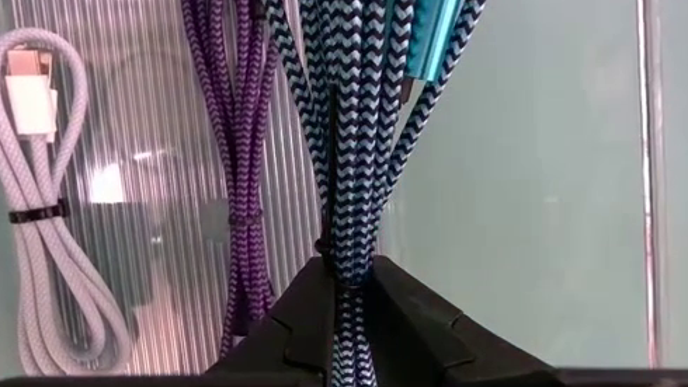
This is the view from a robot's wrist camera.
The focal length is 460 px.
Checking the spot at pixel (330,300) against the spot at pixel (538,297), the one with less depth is the spot at pixel (330,300).
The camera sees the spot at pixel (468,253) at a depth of 18.4 cm.
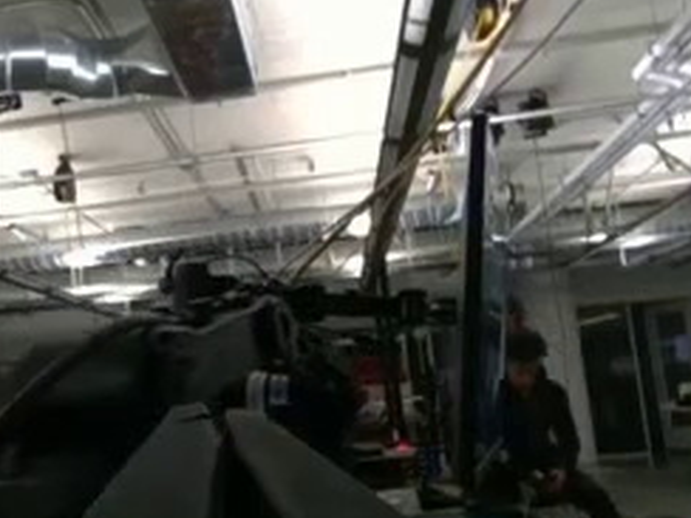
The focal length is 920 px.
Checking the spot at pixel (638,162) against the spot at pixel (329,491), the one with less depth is the spot at pixel (329,491).
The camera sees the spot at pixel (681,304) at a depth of 577.4 cm.
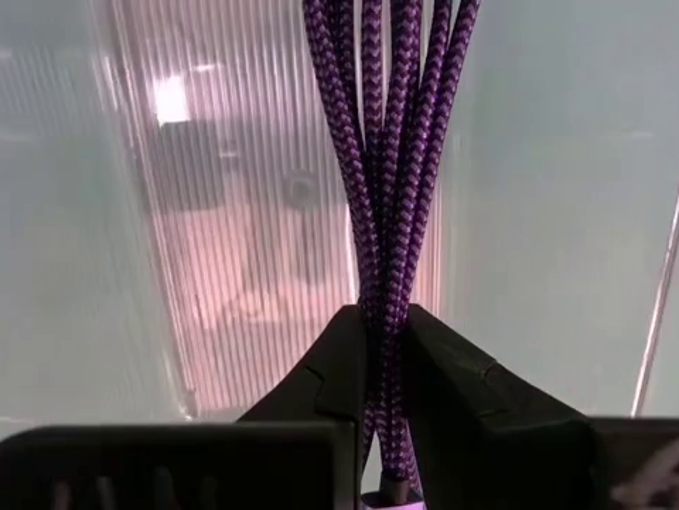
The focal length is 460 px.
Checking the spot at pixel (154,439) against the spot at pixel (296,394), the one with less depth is the spot at pixel (154,439).
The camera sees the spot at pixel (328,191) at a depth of 18.3 cm.
